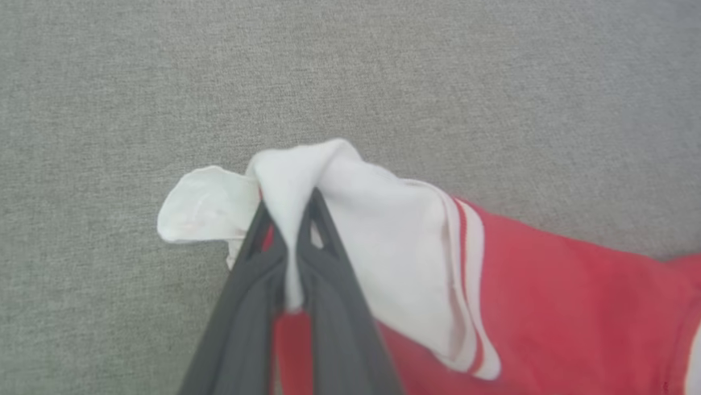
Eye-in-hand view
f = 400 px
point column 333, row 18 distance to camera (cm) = 24.3
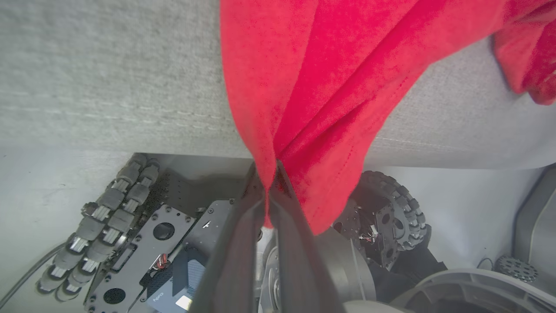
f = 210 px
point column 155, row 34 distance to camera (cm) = 7.0
